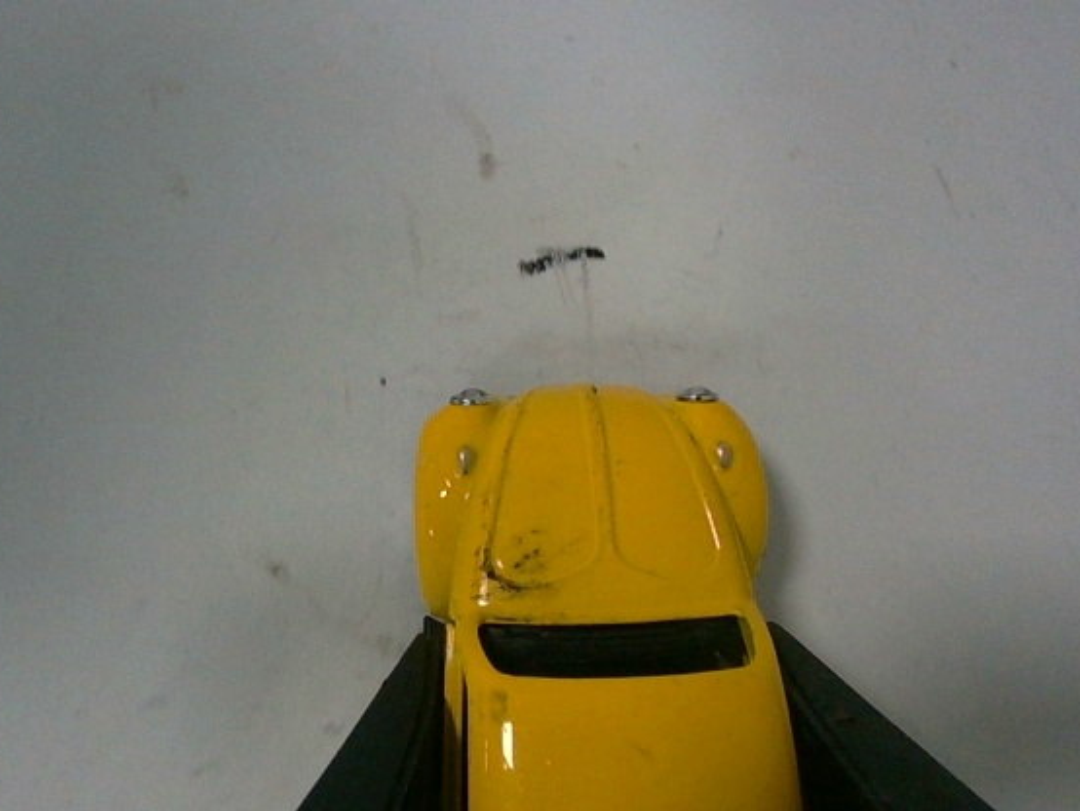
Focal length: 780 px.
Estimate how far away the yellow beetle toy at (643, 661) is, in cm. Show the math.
Physical span ≈ 3.6 cm
Edges: (445, 671), (774, 656)
Span in pixels = √((774 - 445)² + (671 - 656)²) = 329 px
Distance from the camera = focal length · physical span / span in pixels = 780 · 3.6 / 329 = 8.5 cm
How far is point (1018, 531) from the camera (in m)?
0.129
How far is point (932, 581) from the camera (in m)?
0.125
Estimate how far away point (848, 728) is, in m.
0.075
